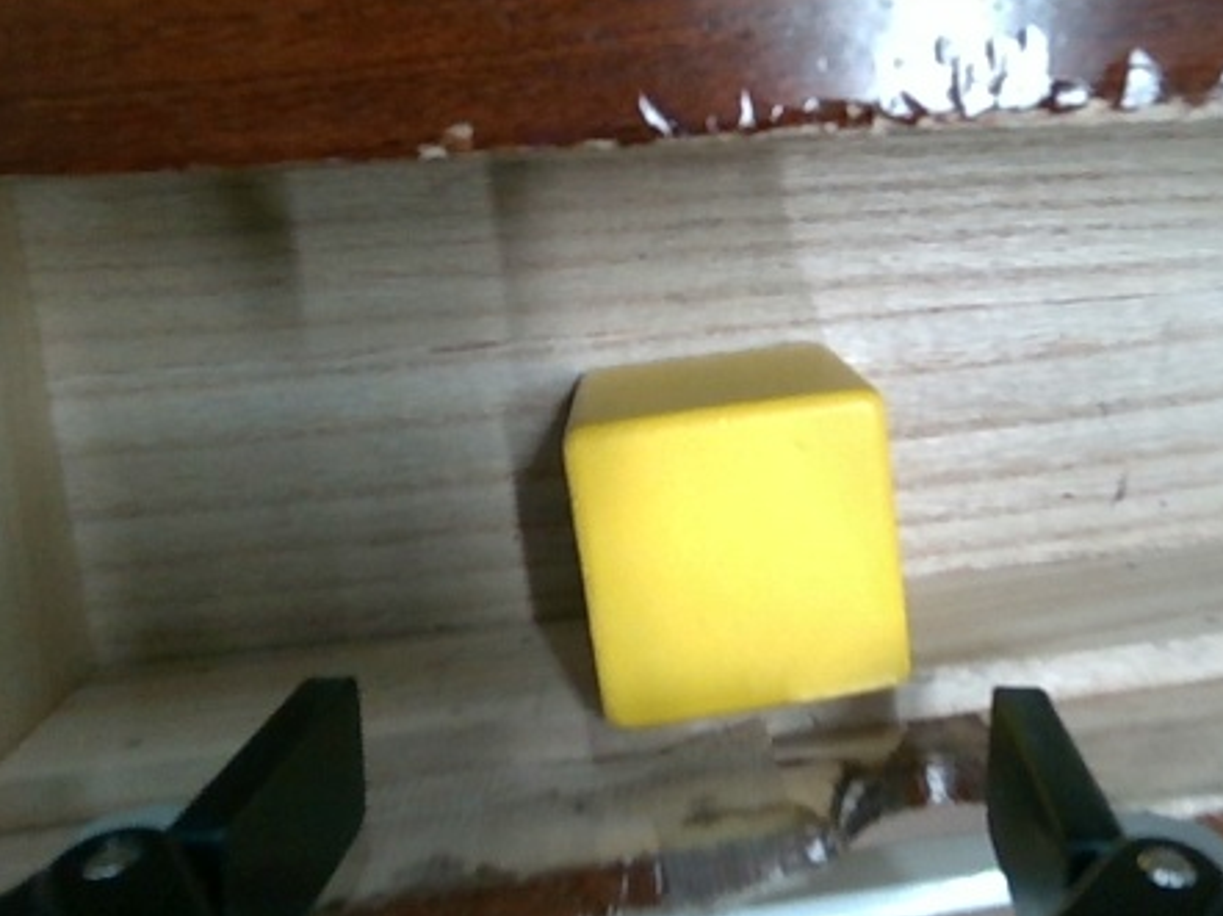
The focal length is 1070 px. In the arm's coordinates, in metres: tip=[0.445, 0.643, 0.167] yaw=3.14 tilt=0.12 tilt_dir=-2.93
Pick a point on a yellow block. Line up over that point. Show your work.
Yellow block: pixel (731, 532)
Spot straight below the gripper: (685, 705)
Gap right in the image: about 0.008 m
Gap up in the image: about 0.028 m
Image right, in the arm's axes = (cos(yaw), sin(yaw)) = (cos(3.14), sin(3.14)) = (-1.000, 0.002)
Image up, in the arm's axes = (-sin(yaw), cos(yaw)) = (-0.002, -1.000)
Move = gap right * image right + gap up * image up = 0.008 * (-1.000, 0.002) + 0.028 * (-0.002, -1.000) = (-0.008, -0.028) m
Target = tip + move = (0.445, 0.643) + (-0.008, -0.028) = (0.437, 0.615) m
Length of the move = sqrt((-0.008)^2 + (-0.028)^2) = 0.029 m
Lined up before moving (within 0.02 m)? 0.029 >= 0.02, so no
